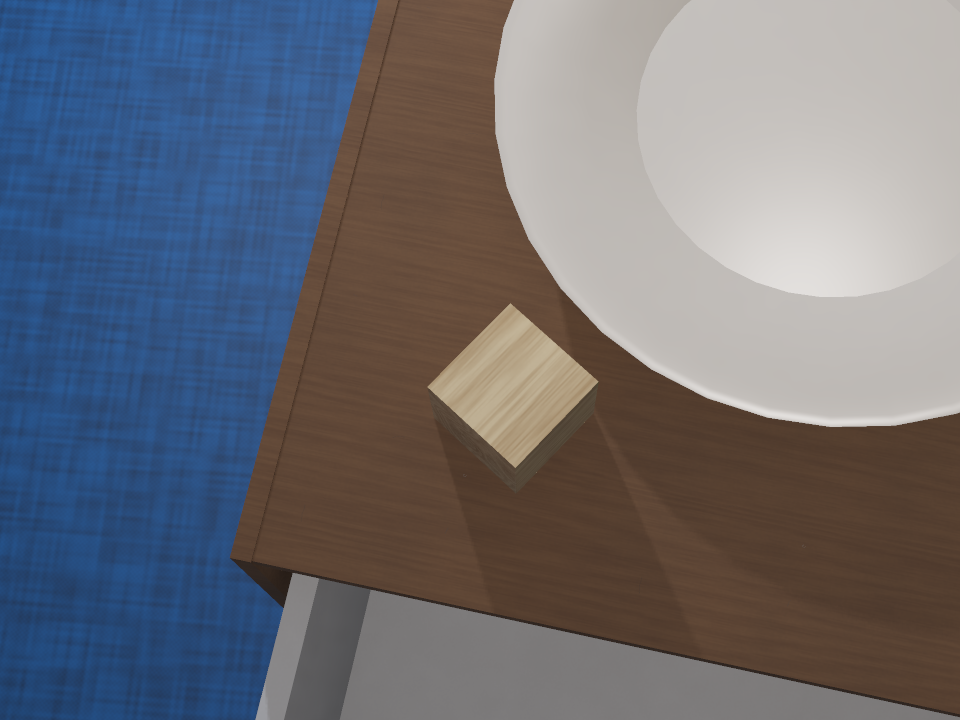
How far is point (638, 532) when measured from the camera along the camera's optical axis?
42.3 cm

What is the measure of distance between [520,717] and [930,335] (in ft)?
0.730

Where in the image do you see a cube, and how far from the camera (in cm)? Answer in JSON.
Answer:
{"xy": [513, 397], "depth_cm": 40.3}

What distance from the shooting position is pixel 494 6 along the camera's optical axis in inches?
18.53

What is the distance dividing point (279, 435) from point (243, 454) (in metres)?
0.346

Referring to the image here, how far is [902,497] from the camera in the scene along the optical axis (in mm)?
424

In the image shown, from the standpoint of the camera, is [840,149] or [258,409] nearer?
[840,149]

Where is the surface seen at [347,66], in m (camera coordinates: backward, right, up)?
(-0.833, -0.070, 0.156)

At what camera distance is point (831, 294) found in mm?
437

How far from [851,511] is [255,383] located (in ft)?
1.374

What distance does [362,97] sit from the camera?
18.21 inches

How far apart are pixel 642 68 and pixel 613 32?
0.044ft

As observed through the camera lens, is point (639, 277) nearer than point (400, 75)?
Yes

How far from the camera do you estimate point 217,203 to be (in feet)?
2.664

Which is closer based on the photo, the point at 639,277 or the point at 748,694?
the point at 639,277

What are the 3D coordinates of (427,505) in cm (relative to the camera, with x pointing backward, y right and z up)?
(-42.7, -1.4, -4.0)

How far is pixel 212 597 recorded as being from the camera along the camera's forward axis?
2.469 ft

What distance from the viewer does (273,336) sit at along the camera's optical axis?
2.592 feet
